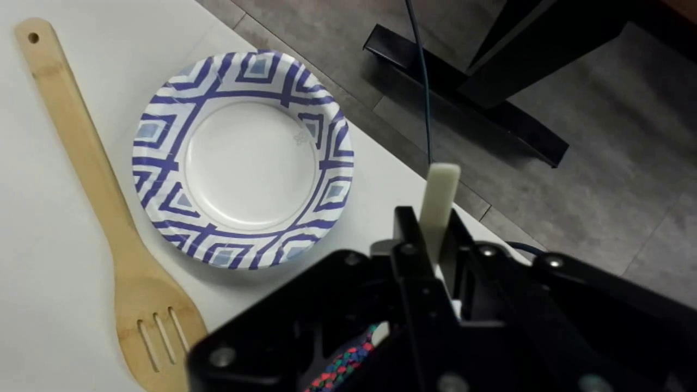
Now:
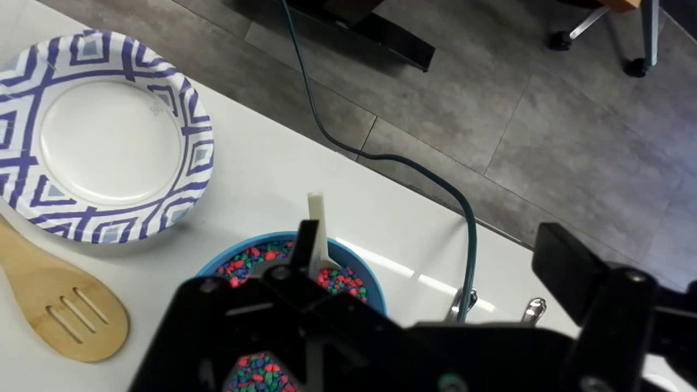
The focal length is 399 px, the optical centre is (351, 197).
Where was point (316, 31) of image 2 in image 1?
[443, 112]
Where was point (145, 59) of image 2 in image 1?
[306, 83]
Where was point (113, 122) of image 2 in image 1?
[256, 144]
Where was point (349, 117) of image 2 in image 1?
[461, 200]
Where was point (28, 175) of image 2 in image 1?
[166, 179]
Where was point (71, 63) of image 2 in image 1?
[236, 79]
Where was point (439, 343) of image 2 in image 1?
on the gripper
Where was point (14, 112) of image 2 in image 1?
[174, 116]
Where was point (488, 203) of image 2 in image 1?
hidden
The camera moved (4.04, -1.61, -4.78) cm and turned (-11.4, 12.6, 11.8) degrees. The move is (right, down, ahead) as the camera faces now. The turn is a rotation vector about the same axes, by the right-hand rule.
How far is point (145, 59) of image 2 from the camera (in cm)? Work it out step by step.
Match in image 1: (306, 83)
Lens distortion: small
Corrected for the turn = (306, 83) rotated by (11.4, -12.6, -11.8) degrees = (171, 4)
Shift in y = 4 - 59 = -55 px
Pixels from centre = 4 - 197 = -193 px
Depth = (focal length * move down - pixels from centre * move ahead) / shift = (399 * (-1.61) - (-193) * (-4.78)) / (-55) = (-642.39 - 922.54) / (-55) = -1564.93 / (-55) = 28.5 cm
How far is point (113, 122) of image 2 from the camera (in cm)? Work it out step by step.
Match in image 1: (256, 144)
Lens distortion: small
Corrected for the turn = (256, 144) rotated by (11.4, -12.6, -11.8) degrees = (131, 85)
Shift in y = 85 - 122 = -37 px
Pixels from centre = 85 - 197 = -112 px
Depth = (focal length * move down - pixels from centre * move ahead) / shift = (399 * (-1.61) - (-112) * (-4.78)) / (-37) = (-642.39 - 535.36) / (-37) = -1177.75 / (-37) = 31.8 cm
